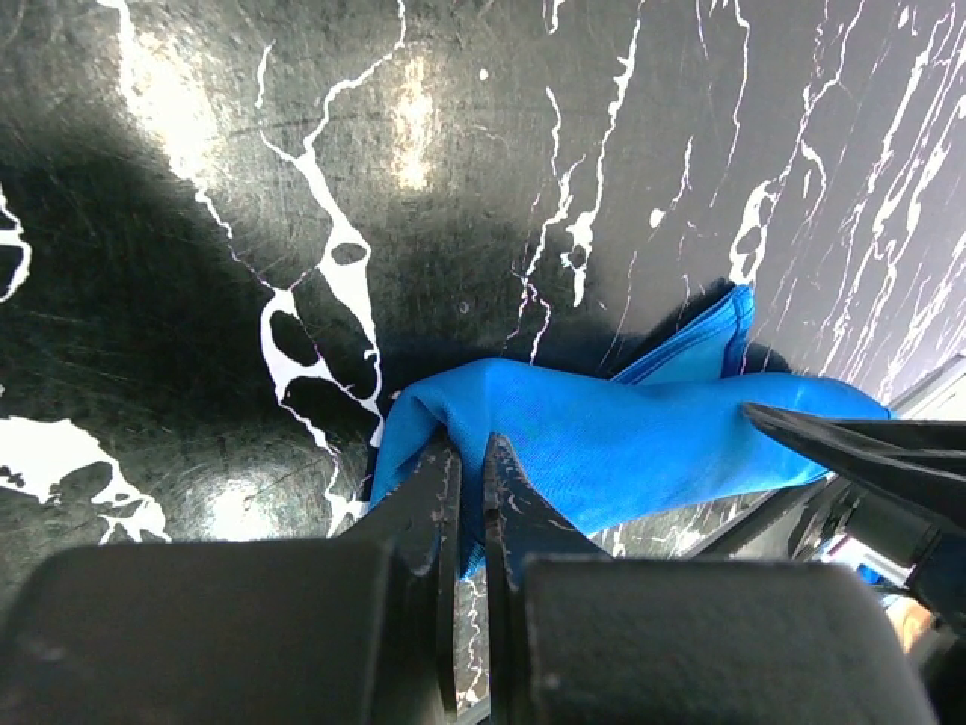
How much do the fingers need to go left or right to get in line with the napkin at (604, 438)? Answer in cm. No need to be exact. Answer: Right 4 cm.
